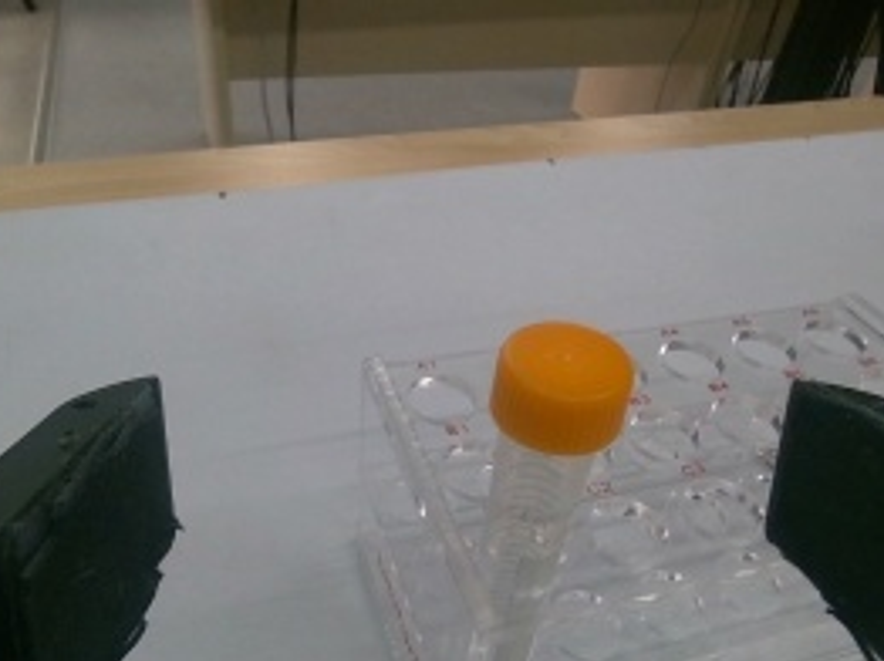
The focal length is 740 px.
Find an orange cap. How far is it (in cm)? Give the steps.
Location: (565, 372)
Endpoints: (498, 370), (624, 407)
Size in the image = sqrt((624 - 498)^2 + (407 - 370)^2) = 131 px
Real size ≈ 1.9 cm
Depth = focal length * real size / size in the image = 740 * 1.9 / 131 = 10.7 cm
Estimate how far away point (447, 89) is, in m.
2.434
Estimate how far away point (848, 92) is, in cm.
141.4
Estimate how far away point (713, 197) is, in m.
0.427
